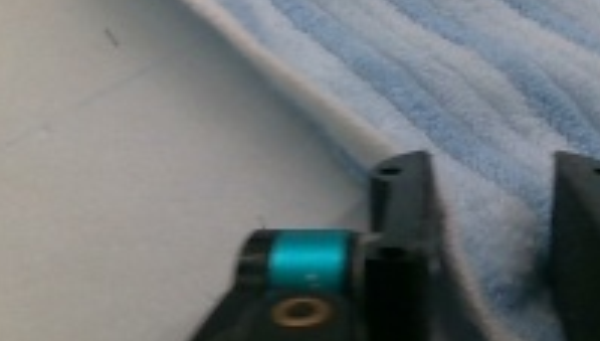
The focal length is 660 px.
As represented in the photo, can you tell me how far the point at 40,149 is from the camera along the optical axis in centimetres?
13.3

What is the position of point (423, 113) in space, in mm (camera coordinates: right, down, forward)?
(21, -10, 109)

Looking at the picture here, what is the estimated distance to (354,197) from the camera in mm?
108

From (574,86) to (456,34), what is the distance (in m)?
0.025

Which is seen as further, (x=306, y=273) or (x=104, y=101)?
(x=104, y=101)

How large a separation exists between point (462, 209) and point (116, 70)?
8.0 centimetres

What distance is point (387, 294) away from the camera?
7.1 cm

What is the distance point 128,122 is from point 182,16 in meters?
0.025

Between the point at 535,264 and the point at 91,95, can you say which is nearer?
the point at 535,264

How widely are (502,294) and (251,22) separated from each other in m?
0.069

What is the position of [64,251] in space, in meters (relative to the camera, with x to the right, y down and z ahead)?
(-0.039, 0.014, 0.121)

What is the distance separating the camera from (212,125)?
132 mm

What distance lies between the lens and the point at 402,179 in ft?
0.283

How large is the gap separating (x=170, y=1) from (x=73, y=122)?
3.2cm

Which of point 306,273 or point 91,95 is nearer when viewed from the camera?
point 306,273

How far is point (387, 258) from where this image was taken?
0.071 meters

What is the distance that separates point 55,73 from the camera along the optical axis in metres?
0.142

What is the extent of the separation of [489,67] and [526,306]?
0.046 metres

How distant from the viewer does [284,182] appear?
0.123 metres

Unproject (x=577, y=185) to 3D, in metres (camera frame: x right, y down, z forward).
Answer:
(0.037, 0.002, 0.082)

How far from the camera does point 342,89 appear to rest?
0.374 ft
